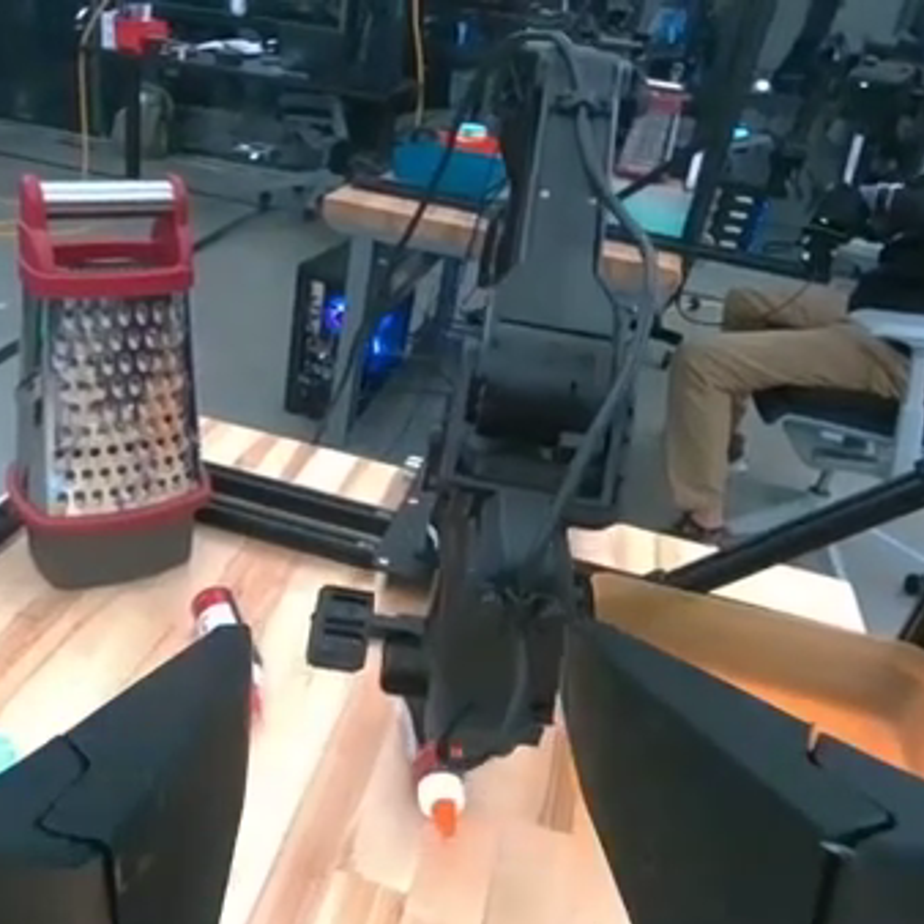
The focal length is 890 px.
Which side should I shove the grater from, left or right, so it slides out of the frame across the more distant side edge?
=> left
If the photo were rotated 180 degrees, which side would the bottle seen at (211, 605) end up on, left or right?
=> right
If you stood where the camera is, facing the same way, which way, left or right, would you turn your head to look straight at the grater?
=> left
